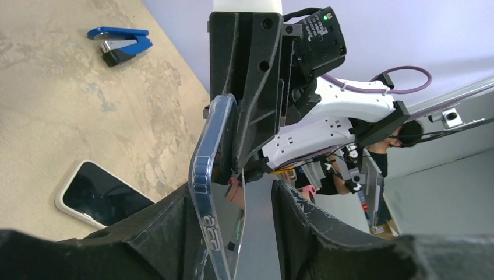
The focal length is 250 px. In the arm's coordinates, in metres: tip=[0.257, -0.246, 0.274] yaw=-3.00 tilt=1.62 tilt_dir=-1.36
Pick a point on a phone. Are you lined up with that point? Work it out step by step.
Phone: at (96, 198)
Going straight down, the gripper lands at: (11, 274)
Offset right in the image ≈ 0.033 m
Offset up in the image ≈ 0.103 m
Image right, in the arm's axes = (cos(yaw), sin(yaw)) = (cos(-3.00), sin(-3.00)) = (-0.990, -0.141)
Image up, in the arm's axes = (-sin(yaw), cos(yaw)) = (0.141, -0.990)
Move = offset right × image right + offset up × image up = 0.033 × (-0.990, -0.141) + 0.103 × (0.141, -0.990) = (-0.018, -0.107) m
New position = tip + move = (0.257, -0.246) + (-0.018, -0.107) = (0.239, -0.353) m
Length of the move = √((-0.018)² + (-0.107)²) = 0.109 m
Lined up (within 0.02 m)? 0.109 ≥ 0.02, so no
